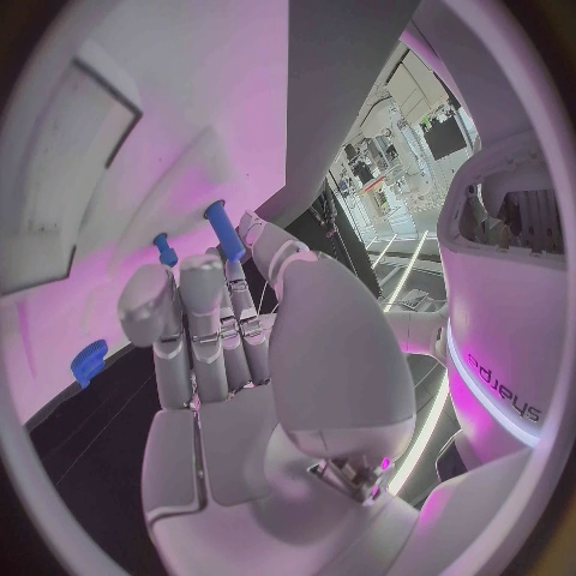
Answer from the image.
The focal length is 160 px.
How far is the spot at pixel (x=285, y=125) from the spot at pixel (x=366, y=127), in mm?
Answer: Around 2396 mm, point to point.
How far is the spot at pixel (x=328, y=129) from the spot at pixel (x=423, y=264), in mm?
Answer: Around 4679 mm, point to point.
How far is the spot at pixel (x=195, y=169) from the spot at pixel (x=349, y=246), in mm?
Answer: Around 1468 mm, point to point.
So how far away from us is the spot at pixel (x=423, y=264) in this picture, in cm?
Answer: Roughly 317.8 cm from the viewpoint.
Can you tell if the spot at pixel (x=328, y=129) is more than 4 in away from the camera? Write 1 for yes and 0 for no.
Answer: 1
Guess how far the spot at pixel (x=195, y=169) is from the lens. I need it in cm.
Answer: Close to 8.0 cm.
